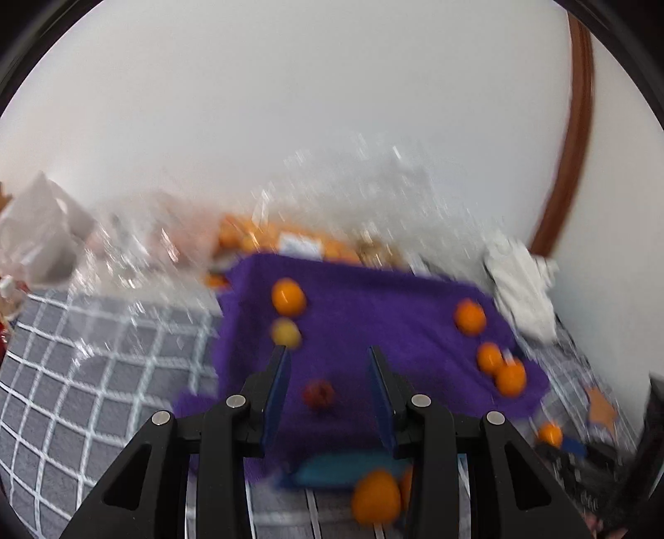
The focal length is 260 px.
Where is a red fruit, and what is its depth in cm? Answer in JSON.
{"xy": [318, 395], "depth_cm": 17.3}
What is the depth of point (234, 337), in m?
0.184
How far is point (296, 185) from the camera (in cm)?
34.3
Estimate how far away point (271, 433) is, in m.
0.073
